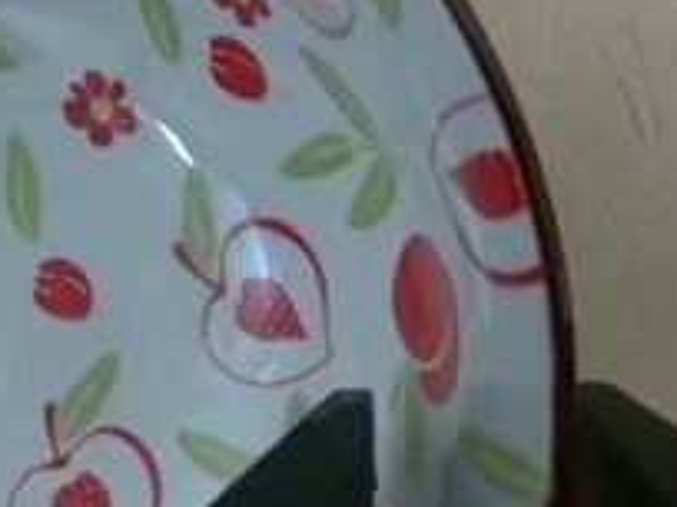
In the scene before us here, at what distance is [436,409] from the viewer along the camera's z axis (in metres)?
0.10

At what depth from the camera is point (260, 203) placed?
12.5 cm

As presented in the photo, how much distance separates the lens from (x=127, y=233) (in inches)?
5.15

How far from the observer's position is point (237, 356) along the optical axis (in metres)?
0.13

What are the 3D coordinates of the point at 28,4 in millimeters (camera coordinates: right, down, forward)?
(-35, -28, 120)

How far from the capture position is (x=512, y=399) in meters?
0.09

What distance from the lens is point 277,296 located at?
126 mm

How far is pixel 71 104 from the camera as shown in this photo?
12.7cm

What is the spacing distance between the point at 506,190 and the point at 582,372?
0.05 metres

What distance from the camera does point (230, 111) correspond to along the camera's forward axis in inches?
4.77

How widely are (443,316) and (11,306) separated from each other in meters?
0.06

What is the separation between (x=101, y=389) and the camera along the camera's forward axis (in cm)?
13.4

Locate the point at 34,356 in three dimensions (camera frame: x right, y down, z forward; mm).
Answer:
(-38, 13, 135)

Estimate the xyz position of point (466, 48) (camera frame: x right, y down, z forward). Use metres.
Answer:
(0.010, -0.016, 0.084)
